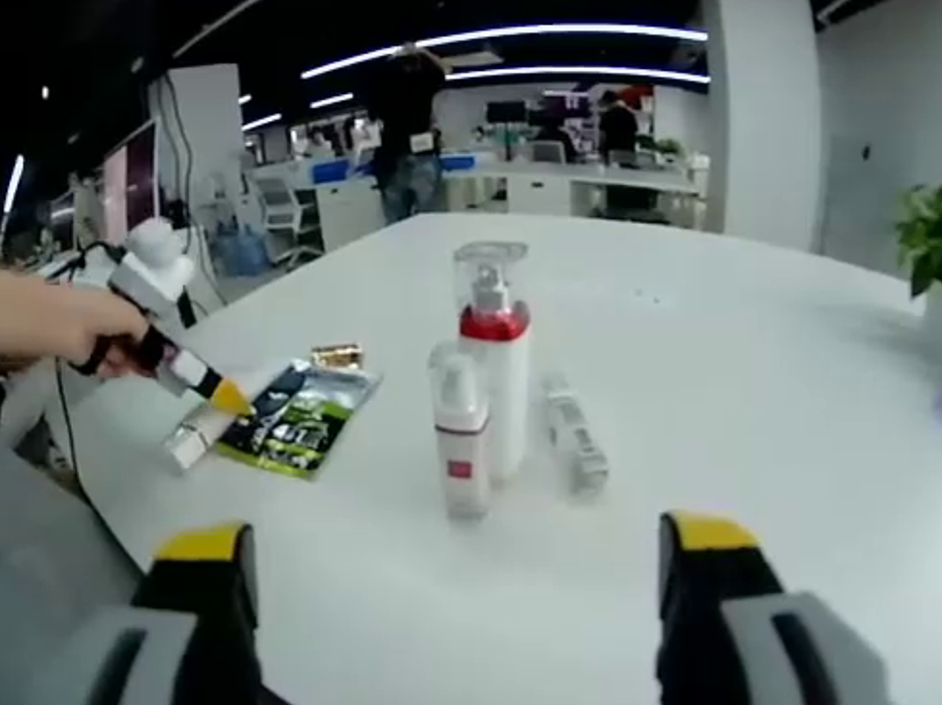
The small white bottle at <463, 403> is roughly 1.1 inches across.
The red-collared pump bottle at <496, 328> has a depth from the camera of 8.9 inches.
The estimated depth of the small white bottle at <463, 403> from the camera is 8.4 inches.
